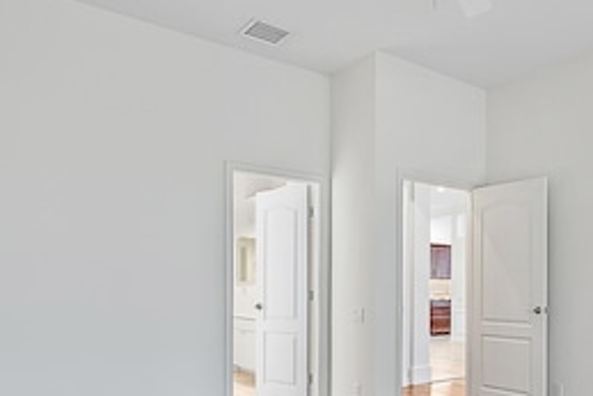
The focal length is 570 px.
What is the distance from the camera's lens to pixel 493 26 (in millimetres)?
4153

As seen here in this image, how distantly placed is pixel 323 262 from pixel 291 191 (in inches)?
30.6

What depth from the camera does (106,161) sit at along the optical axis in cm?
455

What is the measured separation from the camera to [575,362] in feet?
13.3

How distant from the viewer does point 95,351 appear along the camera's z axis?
4.32 meters

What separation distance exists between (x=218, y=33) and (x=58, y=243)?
6.16ft

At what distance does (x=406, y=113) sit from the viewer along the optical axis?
16.2ft

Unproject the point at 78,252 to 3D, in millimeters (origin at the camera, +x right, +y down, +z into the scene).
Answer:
(-1347, 421, 4382)

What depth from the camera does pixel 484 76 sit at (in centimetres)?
510

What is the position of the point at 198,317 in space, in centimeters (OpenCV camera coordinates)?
(-68, 93, 464)

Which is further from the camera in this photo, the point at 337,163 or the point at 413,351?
the point at 413,351

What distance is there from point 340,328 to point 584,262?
2.17 meters

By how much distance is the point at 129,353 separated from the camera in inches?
173

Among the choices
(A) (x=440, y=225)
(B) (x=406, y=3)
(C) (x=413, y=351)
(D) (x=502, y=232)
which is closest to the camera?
(B) (x=406, y=3)

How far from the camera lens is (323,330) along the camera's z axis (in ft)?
16.6

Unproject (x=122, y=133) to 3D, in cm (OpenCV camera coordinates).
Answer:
(-109, -39, 463)

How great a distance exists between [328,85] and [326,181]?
0.86 metres

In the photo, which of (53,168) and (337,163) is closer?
(53,168)

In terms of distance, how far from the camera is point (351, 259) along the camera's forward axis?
4.89m

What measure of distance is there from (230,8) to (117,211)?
1595 mm

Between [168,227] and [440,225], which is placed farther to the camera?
[440,225]

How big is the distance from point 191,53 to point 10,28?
3.50 feet

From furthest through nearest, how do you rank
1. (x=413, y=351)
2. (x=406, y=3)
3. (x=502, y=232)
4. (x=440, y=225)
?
(x=440, y=225)
(x=413, y=351)
(x=502, y=232)
(x=406, y=3)
